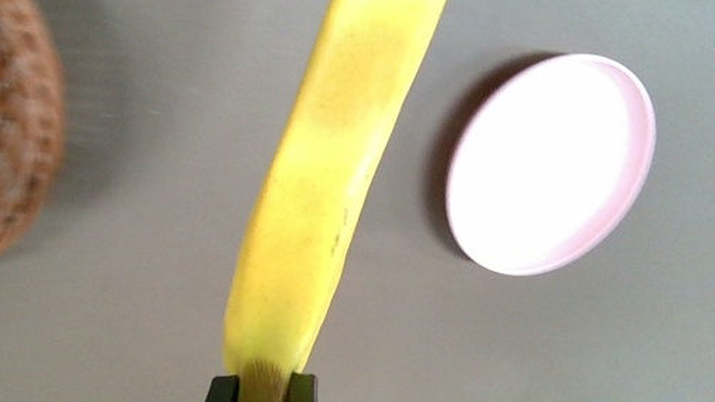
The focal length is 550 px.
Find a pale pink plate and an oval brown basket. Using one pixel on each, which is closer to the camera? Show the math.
Pale pink plate: pixel (551, 163), depth ≈ 47.1 cm
Oval brown basket: pixel (29, 104), depth ≈ 28.5 cm
Depths: 28.5 < 47.1
Closer to the camera: oval brown basket
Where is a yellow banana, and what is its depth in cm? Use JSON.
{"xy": [360, 118], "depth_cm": 13.7}
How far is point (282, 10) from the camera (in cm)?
36.9
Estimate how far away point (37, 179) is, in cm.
30.2
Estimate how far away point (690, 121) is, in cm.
50.3
